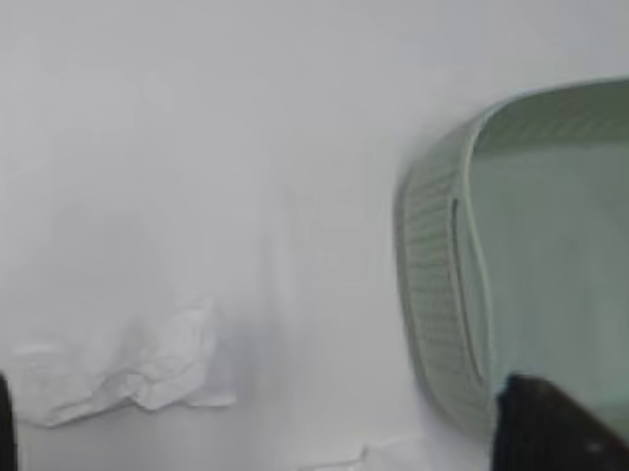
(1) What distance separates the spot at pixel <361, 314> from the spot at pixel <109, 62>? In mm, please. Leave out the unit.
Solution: 154
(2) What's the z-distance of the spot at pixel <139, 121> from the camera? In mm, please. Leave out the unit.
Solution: 401
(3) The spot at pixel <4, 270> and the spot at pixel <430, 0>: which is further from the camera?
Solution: spot at pixel <430, 0>
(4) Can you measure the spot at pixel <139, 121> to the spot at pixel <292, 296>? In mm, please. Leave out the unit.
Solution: 100
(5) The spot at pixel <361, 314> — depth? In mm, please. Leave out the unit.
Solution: 427
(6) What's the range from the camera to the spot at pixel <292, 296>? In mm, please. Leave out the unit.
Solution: 417
